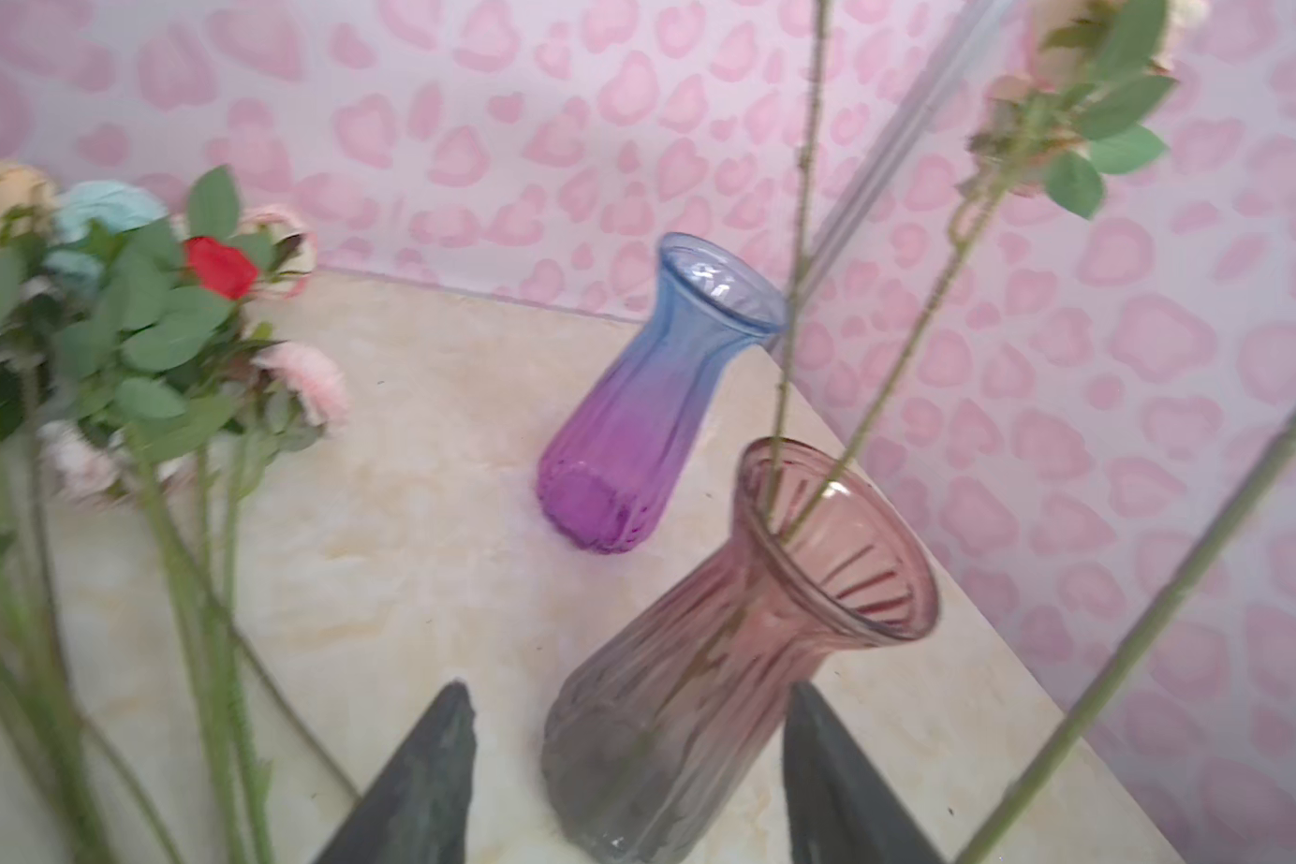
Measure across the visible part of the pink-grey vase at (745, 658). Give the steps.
Physical size ≈ 22.3 cm
Opposite edges: (592, 856), (875, 492)
Size in the image = √((875 − 592)² + (856 − 492)²) = 461 px
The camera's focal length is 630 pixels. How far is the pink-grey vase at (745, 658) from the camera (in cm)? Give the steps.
Distance = focal length × physical size ÷ size in the image = 630 × 22.3 ÷ 461 = 30.5 cm
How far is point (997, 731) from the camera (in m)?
0.556
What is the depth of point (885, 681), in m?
0.536
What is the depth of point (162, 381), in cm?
36.7
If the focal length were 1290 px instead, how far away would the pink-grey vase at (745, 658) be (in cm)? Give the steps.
Distance = focal length × physical size ÷ size in the image = 1290 × 22.3 ÷ 461 = 62.4 cm
